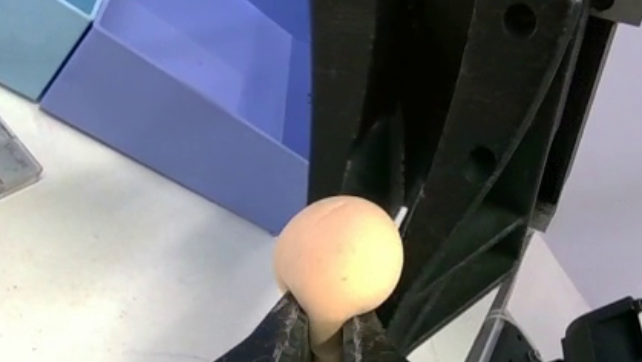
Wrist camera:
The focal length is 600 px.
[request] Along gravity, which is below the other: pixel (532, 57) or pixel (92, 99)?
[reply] pixel (92, 99)
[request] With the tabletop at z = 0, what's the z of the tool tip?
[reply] approx. 175 millimeters
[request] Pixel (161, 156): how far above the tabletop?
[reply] approx. 16 millimeters
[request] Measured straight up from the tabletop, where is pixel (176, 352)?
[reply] approx. 0 millimeters
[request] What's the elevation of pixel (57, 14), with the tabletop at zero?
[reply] approx. 63 millimeters
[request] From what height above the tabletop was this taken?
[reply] approx. 273 millimeters
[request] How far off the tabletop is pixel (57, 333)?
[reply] approx. 0 millimeters
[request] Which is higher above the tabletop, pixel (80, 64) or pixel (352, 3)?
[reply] pixel (352, 3)
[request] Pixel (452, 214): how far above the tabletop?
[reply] approx. 209 millimeters
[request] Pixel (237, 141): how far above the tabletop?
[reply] approx. 58 millimeters
